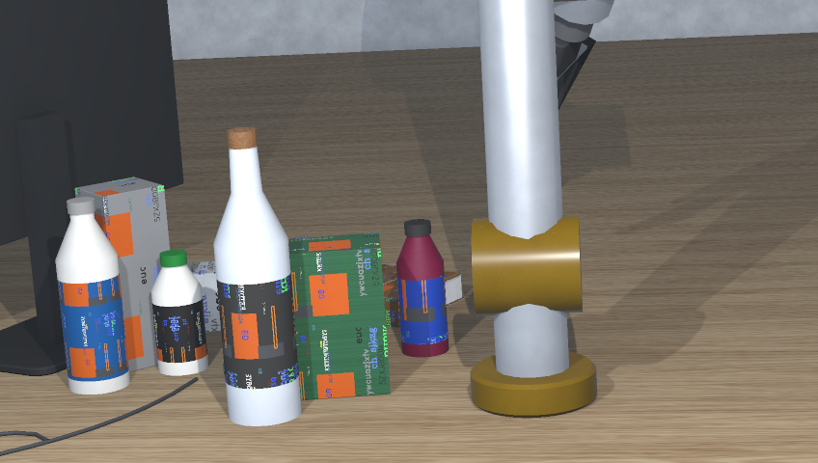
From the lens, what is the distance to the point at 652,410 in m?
1.967

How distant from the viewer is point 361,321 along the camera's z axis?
6.732 ft

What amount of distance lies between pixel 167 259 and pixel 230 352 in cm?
21.8

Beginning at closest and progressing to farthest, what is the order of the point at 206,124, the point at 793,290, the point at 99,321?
the point at 99,321, the point at 793,290, the point at 206,124

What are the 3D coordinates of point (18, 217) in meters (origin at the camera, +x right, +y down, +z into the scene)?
(-0.453, -0.016, 2.269)

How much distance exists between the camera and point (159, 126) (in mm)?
2481

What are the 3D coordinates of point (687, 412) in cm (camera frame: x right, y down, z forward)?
(27.9, 18.1, 195.4)

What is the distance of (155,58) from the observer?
8.087 feet

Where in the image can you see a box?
(340, 315)

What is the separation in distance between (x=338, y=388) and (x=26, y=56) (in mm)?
556

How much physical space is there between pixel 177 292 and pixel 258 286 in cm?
22.8

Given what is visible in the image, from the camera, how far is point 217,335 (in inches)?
91.95

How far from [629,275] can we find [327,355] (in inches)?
22.36

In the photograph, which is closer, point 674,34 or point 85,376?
point 85,376

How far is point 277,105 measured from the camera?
3.957m

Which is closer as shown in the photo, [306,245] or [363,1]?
[306,245]

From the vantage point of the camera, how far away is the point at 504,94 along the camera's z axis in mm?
1942

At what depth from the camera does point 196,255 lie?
2.741 meters
